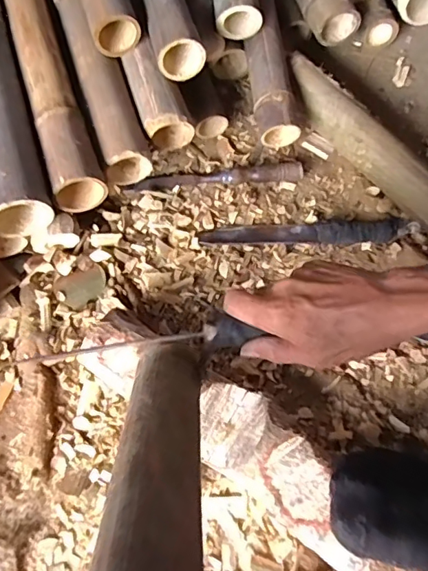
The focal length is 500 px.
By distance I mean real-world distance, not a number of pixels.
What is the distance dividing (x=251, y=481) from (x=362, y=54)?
0.654 meters

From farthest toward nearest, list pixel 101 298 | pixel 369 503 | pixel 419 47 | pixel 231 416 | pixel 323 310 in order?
pixel 419 47 → pixel 101 298 → pixel 231 416 → pixel 369 503 → pixel 323 310

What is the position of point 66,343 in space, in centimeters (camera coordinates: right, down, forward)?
(-16.8, 6.3, 57.8)

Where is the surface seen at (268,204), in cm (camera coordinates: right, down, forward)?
(7.2, -11.0, 66.5)

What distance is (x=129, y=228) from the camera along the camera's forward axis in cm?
64.1

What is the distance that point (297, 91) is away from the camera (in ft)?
2.191

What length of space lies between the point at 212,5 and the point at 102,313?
43.4 centimetres

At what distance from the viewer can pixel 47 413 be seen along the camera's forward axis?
54.2cm

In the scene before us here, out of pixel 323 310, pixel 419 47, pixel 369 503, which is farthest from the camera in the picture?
pixel 419 47

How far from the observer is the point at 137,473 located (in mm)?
314

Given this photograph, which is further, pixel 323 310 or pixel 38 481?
pixel 38 481

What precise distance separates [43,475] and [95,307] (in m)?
0.181

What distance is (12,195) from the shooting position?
491 mm

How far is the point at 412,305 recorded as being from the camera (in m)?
0.393

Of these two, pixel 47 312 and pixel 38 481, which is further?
pixel 47 312

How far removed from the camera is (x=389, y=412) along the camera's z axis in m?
0.572

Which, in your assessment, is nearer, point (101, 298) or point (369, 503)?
point (369, 503)

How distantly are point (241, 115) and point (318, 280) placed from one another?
0.385m

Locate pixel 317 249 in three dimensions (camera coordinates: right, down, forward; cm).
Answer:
(13.1, -4.9, 64.2)

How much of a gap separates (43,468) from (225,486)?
0.599ft

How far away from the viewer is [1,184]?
1.632 feet

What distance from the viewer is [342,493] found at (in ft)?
1.542

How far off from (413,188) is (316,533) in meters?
0.396
